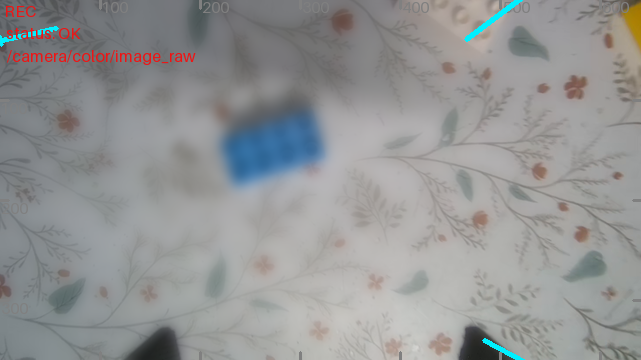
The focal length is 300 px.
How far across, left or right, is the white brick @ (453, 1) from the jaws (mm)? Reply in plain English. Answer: To be in line with the white brick @ (453, 1), the fingertips should slide 86 mm to the right.
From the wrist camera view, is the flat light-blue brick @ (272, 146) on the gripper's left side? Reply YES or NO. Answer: YES
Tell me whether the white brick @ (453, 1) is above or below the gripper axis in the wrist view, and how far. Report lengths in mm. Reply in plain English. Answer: The gripper-frame vertical offset from the gripper line to the white brick @ (453, 1) comes out to 95 mm up.
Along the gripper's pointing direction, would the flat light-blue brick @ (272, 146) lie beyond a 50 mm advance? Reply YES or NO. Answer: YES
